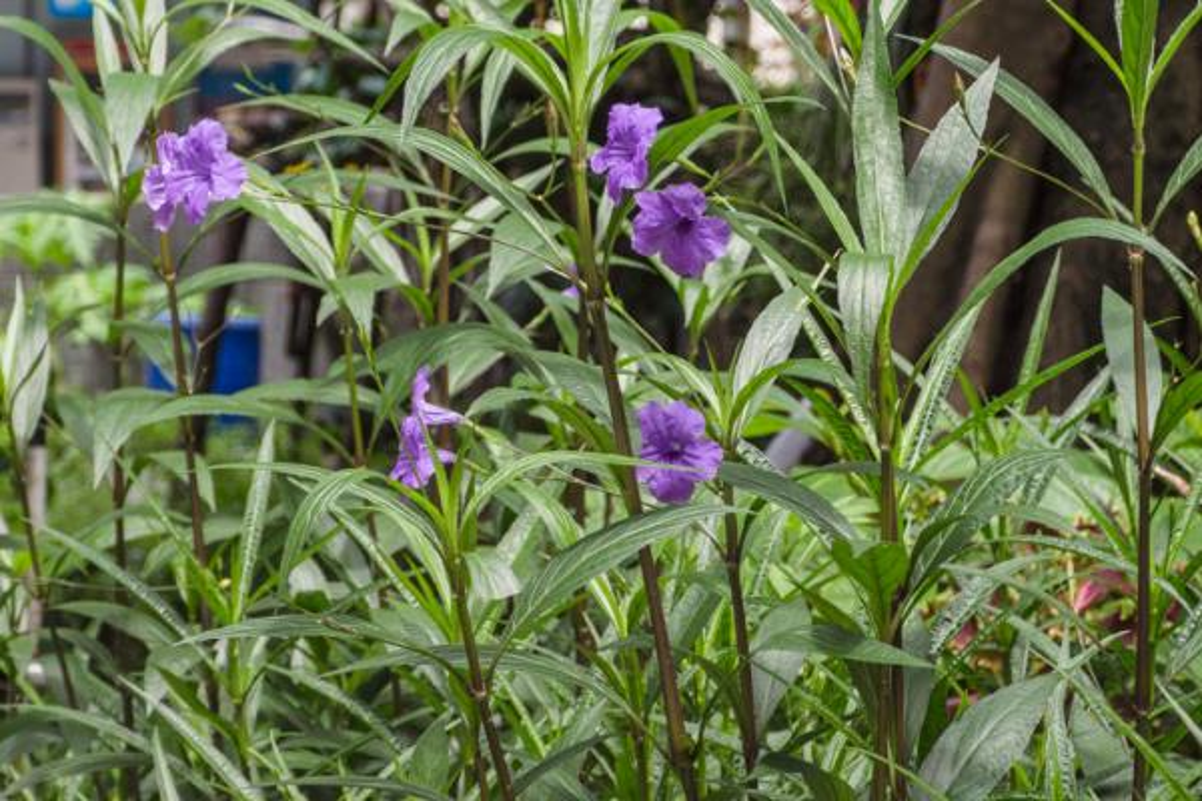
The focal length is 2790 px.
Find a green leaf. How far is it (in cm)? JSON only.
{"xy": [599, 559], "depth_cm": 133.2}
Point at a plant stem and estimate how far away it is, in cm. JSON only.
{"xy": [187, 437], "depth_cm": 188.2}
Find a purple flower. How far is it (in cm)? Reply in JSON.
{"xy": [417, 435], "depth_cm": 146.6}
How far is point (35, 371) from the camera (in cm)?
190.3
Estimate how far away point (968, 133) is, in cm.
134.4
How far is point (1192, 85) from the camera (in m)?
2.74
